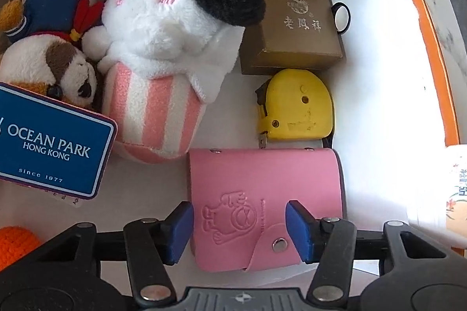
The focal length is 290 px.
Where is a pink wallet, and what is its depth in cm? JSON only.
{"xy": [242, 191], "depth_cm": 17.2}
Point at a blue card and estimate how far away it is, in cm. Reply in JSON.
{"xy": [35, 140], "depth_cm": 9.8}
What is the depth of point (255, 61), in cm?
18.0
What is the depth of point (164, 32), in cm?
11.3
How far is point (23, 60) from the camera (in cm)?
9.6
